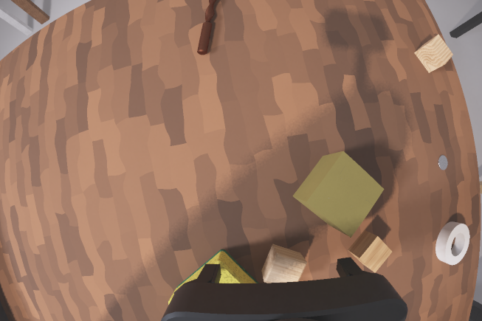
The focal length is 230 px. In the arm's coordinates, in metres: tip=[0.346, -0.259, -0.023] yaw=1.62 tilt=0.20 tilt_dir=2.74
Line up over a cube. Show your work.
Cube: pixel (283, 266)
Going straight down, the gripper lands at: (276, 260)
Gap right in the image ≈ 0.006 m
Gap up in the image ≈ -0.005 m
Image right, in the arm's axes = (cos(yaw), sin(yaw)) = (cos(1.62), sin(1.62)) = (-0.049, 0.999)
Image up, in the arm's axes = (-sin(yaw), cos(yaw)) = (-0.999, -0.049)
Move = gap right × image right + gap up × image up = 0.006 × (-0.049, 0.999) + (-0.005) × (-0.999, -0.049) = (0.005, 0.006) m
Target = tip + move = (0.346, -0.259) + (0.005, 0.006) = (0.351, -0.253) m
Length of the move = √(0.005² + 0.006²) = 0.008 m
Lined up to begin with (within 0.02 m)? 0.008 < 0.02, so yes
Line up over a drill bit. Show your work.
Drill bit: pixel (206, 29)
Going straight down, the gripper lands at: (276, 260)
Gap right in the image ≈ -0.062 m
Gap up in the image ≈ 0.225 m
Image right, in the arm's axes = (cos(yaw), sin(yaw)) = (cos(1.62), sin(1.62)) = (-0.049, 0.999)
Image up, in the arm's axes = (-sin(yaw), cos(yaw)) = (-0.999, -0.049)
Move = gap right × image right + gap up × image up = -0.062 × (-0.049, 0.999) + 0.225 × (-0.999, -0.049) = (-0.222, -0.073) m
Target = tip + move = (0.346, -0.259) + (-0.222, -0.073) = (0.124, -0.332) m
Length of the move = √((-0.222)² + (-0.073)²) = 0.234 m
Lined up to begin with (within 0.02 m)? 0.234 ≥ 0.02, so no
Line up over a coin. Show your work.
Coin: pixel (442, 162)
Going straight down, the gripper lands at: (276, 260)
Gap right in the image ≈ 0.223 m
Gap up in the image ≈ 0.083 m
Image right, in the arm's axes = (cos(yaw), sin(yaw)) = (cos(1.62), sin(1.62)) = (-0.049, 0.999)
Image up, in the arm's axes = (-sin(yaw), cos(yaw)) = (-0.999, -0.049)
Move = gap right × image right + gap up × image up = 0.223 × (-0.049, 0.999) + 0.083 × (-0.999, -0.049) = (-0.094, 0.219) m
Target = tip + move = (0.346, -0.259) + (-0.094, 0.219) = (0.252, -0.040) m
Length of the move = √((-0.094)² + 0.219²) = 0.238 m
Lined up to begin with (within 0.02 m)? 0.238 ≥ 0.02, so no
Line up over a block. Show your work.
Block: pixel (339, 192)
Going straight down, the gripper lands at: (276, 260)
Gap right in the image ≈ 0.048 m
Gap up in the image ≈ 0.059 m
Image right, in the arm's axes = (cos(yaw), sin(yaw)) = (cos(1.62), sin(1.62)) = (-0.049, 0.999)
Image up, in the arm's axes = (-sin(yaw), cos(yaw)) = (-0.999, -0.049)
Move = gap right × image right + gap up × image up = 0.048 × (-0.049, 0.999) + 0.059 × (-0.999, -0.049) = (-0.061, 0.045) m
Target = tip + move = (0.346, -0.259) + (-0.061, 0.045) = (0.285, -0.214) m
Length of the move = √((-0.061)² + 0.045²) = 0.076 m
Lined up to begin with (within 0.02 m)? 0.076 ≥ 0.02, so no
